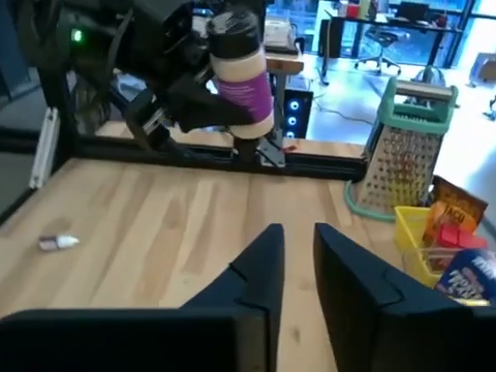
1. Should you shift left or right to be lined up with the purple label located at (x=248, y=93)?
left
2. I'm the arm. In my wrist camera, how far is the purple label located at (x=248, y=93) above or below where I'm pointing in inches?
1.0 up
